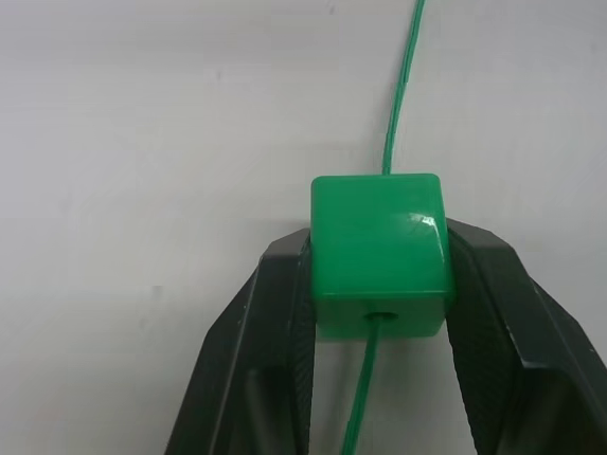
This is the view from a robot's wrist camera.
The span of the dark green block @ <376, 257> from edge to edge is 2.6 centimeters.
